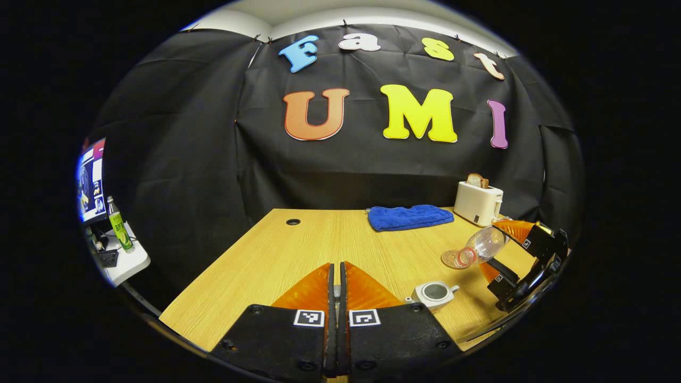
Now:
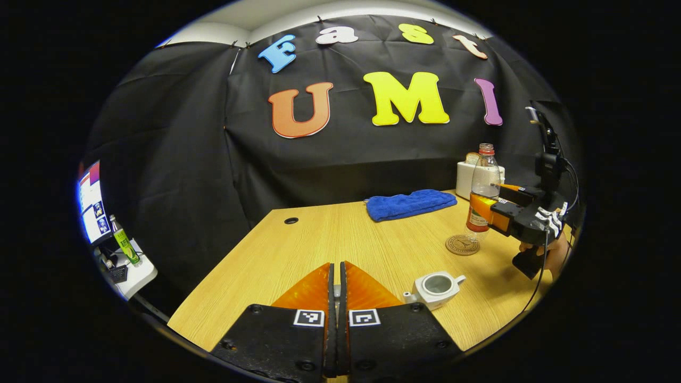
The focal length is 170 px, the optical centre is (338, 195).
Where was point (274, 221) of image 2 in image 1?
[275, 220]
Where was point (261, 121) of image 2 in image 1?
[273, 119]
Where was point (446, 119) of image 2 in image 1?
[454, 138]
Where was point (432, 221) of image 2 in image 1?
[429, 235]
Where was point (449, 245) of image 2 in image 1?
[444, 259]
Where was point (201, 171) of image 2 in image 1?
[207, 162]
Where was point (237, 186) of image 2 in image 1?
[240, 182]
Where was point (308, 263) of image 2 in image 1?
[310, 265]
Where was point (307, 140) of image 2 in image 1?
[317, 144]
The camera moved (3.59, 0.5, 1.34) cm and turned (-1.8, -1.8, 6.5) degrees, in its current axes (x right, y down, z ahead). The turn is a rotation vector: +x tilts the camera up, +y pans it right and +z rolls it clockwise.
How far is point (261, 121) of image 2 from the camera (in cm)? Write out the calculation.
Same point in image 1: (273, 119)
Lens distortion: too large to triangulate
Depth by eye ≈ 66.7 cm
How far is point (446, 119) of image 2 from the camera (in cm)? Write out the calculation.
Same point in image 1: (454, 138)
Lens distortion: too large to triangulate
Depth by eye ≈ 55.9 cm
